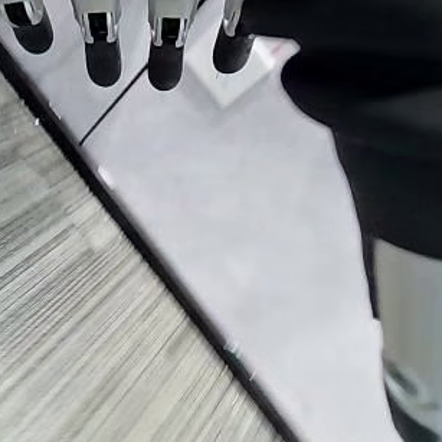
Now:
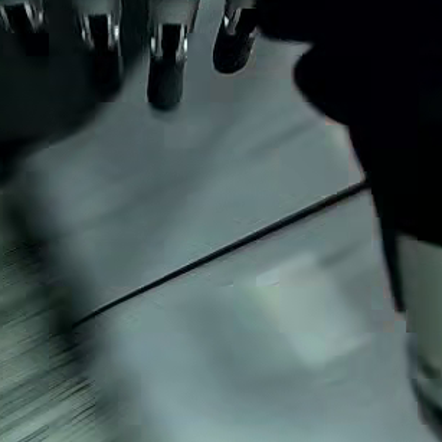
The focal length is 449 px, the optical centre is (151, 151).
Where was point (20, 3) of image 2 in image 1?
on the gripper
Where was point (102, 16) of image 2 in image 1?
on the gripper
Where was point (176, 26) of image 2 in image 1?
on the gripper
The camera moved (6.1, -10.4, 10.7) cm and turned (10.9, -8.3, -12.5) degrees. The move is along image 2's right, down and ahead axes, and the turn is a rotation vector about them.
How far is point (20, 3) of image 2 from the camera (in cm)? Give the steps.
In image 1: it moves with the camera, so can't triangulate
Depth by eye ≈ 13.2 cm
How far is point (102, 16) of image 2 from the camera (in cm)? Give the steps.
In image 1: it moves with the camera, so can't triangulate
Depth by eye ≈ 14.3 cm
